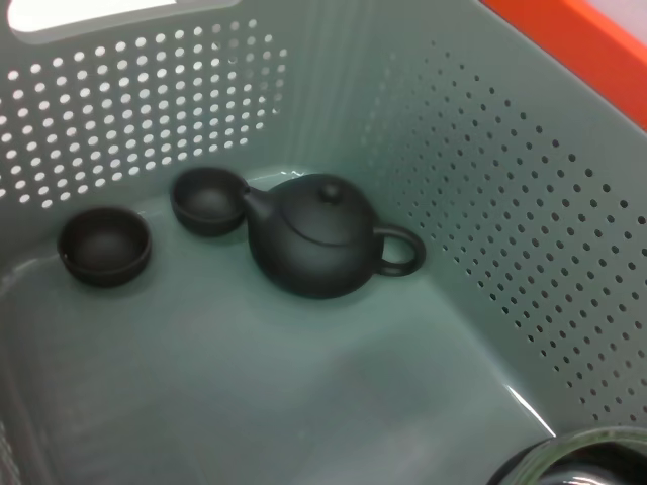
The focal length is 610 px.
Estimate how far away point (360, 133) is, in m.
0.386
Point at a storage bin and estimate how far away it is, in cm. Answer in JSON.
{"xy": [189, 374], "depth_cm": 32.6}
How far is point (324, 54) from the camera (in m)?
0.354
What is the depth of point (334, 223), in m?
0.352
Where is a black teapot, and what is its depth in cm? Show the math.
Pixel: (317, 234)
Endpoints: (323, 175), (346, 293)
Span in pixels = sqrt((346 - 323)^2 + (293 - 175)^2) = 120 px
Actual span: about 7.3 cm
Depth = focal length * actual span / span in pixels = 610 * 7.3 / 120 = 37.1 cm
